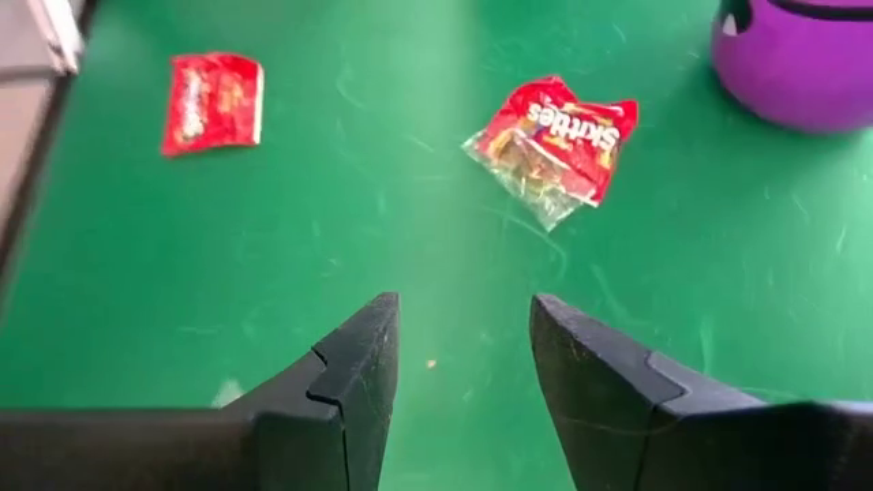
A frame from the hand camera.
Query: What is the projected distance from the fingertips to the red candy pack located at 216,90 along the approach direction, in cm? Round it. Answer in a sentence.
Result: Along the gripper's pointing direction, the red candy pack located at 216,90 lies ahead of the fingertips by 25 cm.
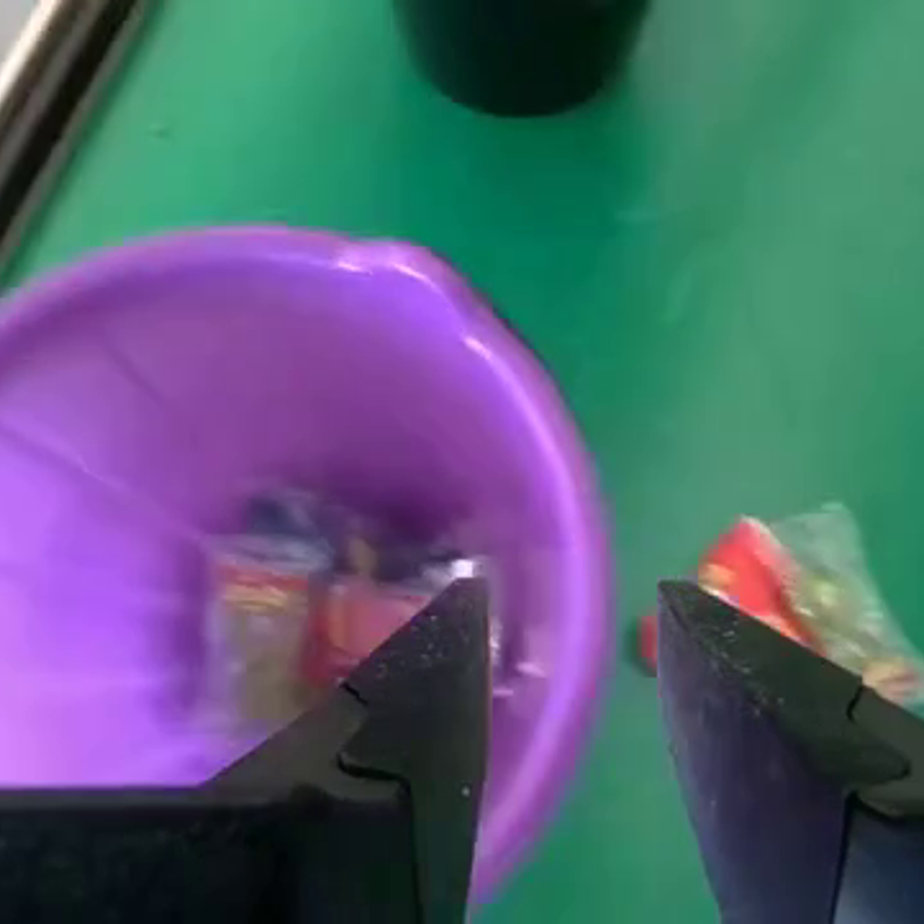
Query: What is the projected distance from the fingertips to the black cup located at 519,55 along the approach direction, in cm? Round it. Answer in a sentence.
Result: Along the gripper's pointing direction, the black cup located at 519,55 lies ahead of the fingertips by 26 cm.
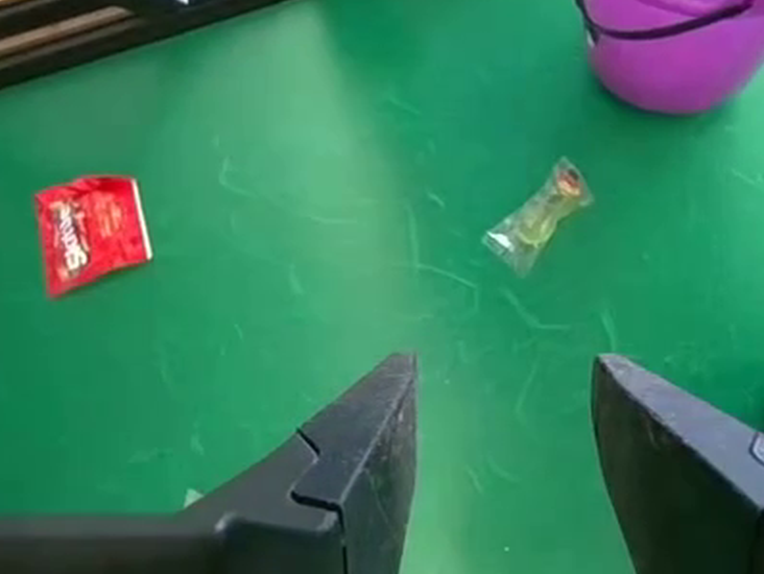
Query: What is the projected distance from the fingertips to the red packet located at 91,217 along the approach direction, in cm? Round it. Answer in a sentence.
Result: Along the gripper's pointing direction, the red packet located at 91,217 lies ahead of the fingertips by 33 cm.
